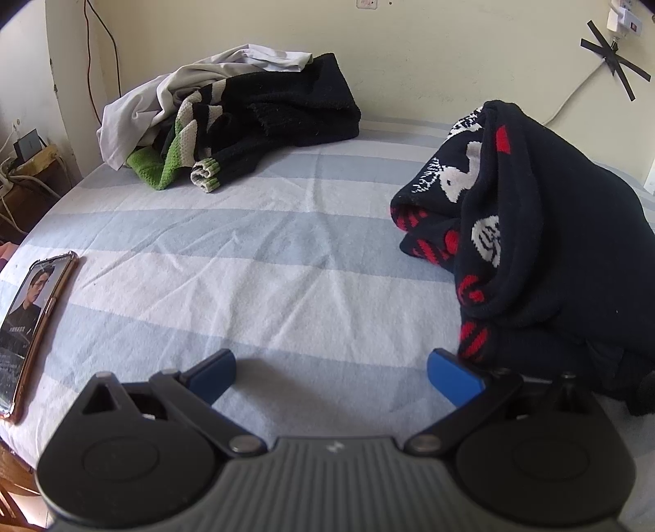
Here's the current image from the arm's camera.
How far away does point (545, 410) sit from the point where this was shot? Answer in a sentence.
From the viewpoint of this photo, point (545, 410) is 0.063m away.
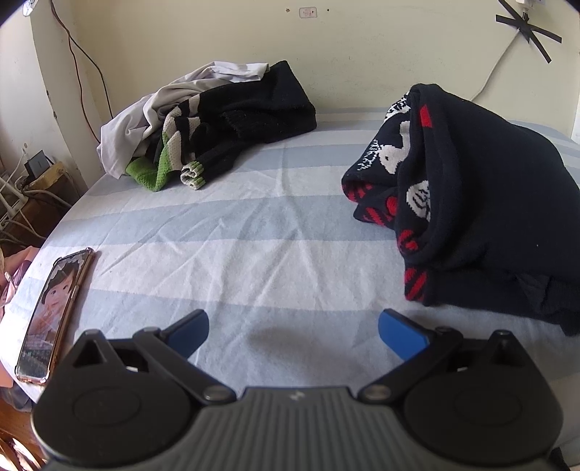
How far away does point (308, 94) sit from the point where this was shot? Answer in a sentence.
From the viewpoint of this photo, point (308, 94) is 0.478m away.
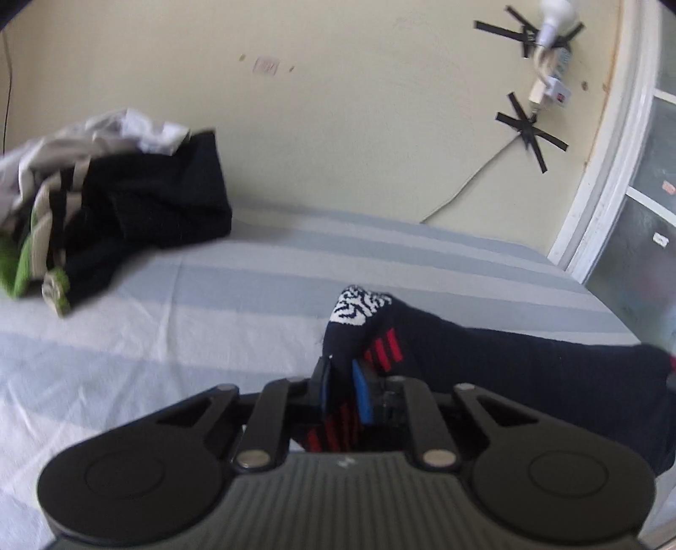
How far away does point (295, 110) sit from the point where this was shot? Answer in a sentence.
From the viewpoint of this photo, point (295, 110) is 0.401m away.
